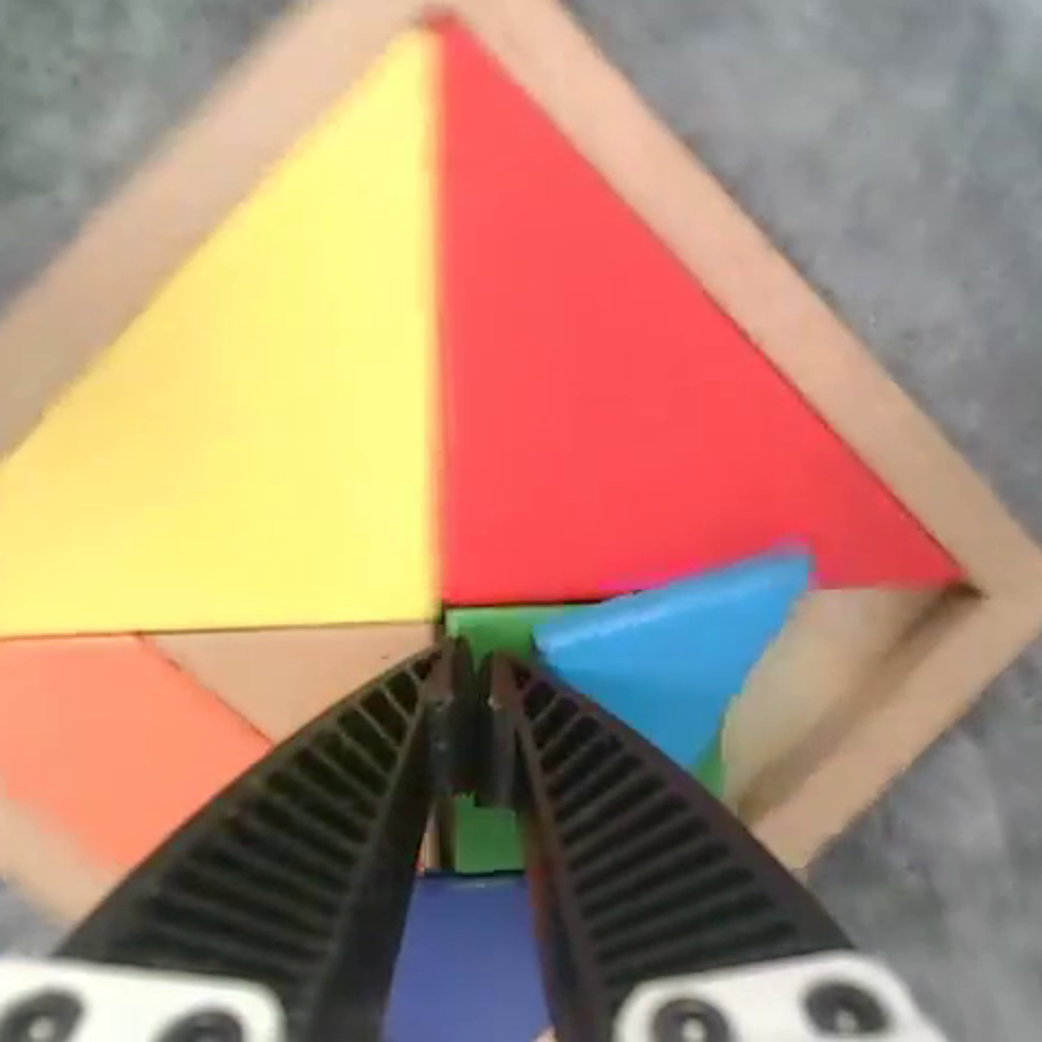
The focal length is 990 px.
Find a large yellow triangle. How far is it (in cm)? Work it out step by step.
Location: (244, 455)
Endpoints: (129, 329), (430, 613)
Size in pixels = √((430 − 129)² + (613 − 329)²) = 414 px
Real size ≈ 5.0 cm
Distance from the camera = focal length × real size ÷ size in pixels = 990 × 5.0 ÷ 414 = 12.0 cm
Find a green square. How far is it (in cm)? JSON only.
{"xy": [488, 634], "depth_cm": 12.9}
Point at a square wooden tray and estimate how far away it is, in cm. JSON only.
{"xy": [1006, 586], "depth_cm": 13.6}
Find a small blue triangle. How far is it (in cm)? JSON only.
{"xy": [673, 638], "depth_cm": 12.8}
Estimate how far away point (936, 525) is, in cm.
13.4
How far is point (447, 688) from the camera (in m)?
0.115
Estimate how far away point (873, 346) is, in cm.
13.6
